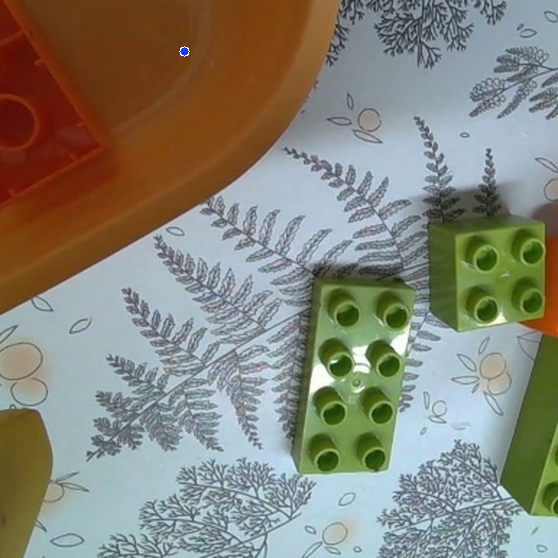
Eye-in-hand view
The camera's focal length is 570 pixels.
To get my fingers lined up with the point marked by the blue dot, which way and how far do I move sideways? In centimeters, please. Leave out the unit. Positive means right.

-3.9

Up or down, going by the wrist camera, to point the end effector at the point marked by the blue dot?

up

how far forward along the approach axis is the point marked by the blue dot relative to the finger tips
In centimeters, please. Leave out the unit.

9.0

